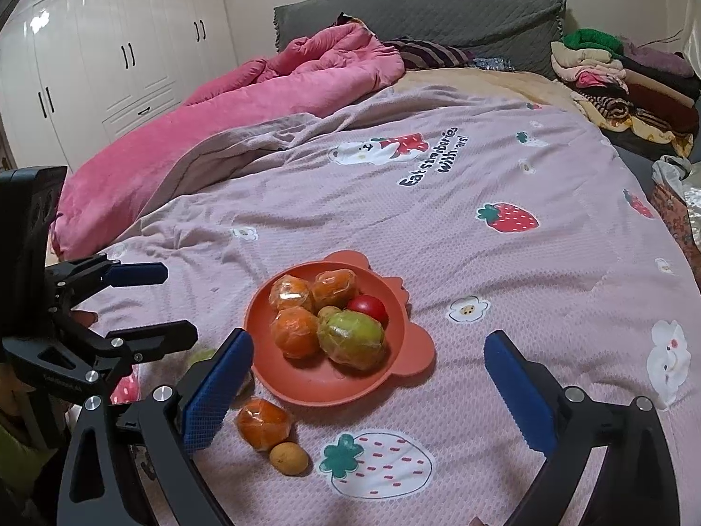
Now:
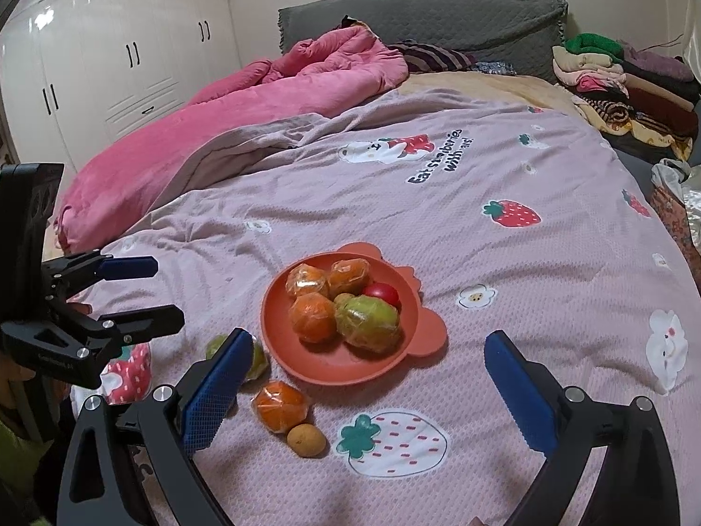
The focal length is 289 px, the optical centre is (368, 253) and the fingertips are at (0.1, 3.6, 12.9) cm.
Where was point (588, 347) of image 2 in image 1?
[586, 364]
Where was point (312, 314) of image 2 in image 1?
[293, 330]
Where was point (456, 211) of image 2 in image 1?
[449, 214]
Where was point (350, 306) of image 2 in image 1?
[332, 322]
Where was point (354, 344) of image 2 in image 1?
[337, 361]
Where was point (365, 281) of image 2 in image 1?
[350, 293]
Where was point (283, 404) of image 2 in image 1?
[264, 423]
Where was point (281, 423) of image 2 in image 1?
[262, 441]
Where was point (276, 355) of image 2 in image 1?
[257, 372]
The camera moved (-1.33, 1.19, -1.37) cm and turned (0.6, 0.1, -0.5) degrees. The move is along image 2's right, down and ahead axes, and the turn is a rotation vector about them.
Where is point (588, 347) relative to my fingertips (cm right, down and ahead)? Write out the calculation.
In image 1: (586, 364)
Lens distortion: too large to triangulate
Estimated depth: about 18.1 cm
Right of the camera: about 18.5 cm
Down from the camera: about 8.0 cm
From the fingertips = (right, down, depth) - fingertips = (18.5, 8.0, 18.1) - (0.1, 3.6, 12.9) = (18.4, 4.4, 5.2) cm
Between the fingers? no
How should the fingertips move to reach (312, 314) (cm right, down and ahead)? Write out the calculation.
In image 1: (293, 330)
Lens distortion: too large to triangulate
Estimated depth: about 22.3 cm
Right of the camera: about -4.4 cm
Down from the camera: about 4.9 cm
From the fingertips = (right, down, depth) - fingertips = (-4.4, 4.9, 22.3) - (0.1, 3.6, 12.9) = (-4.5, 1.3, 9.4) cm
Between the fingers? no
